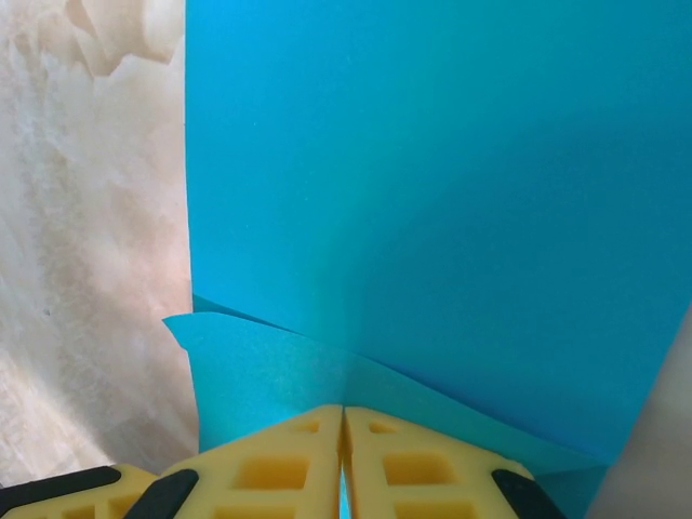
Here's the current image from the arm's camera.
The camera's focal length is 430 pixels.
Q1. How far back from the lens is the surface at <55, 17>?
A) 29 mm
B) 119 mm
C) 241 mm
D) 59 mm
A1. B

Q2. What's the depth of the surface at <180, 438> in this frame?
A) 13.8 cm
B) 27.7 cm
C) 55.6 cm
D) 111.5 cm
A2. A

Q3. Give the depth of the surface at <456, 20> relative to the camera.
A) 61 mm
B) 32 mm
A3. A

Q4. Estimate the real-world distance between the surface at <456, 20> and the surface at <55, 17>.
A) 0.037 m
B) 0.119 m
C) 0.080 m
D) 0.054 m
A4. B

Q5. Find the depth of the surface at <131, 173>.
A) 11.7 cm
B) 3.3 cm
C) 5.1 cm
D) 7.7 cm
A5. A

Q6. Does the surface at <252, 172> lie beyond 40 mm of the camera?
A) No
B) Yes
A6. B

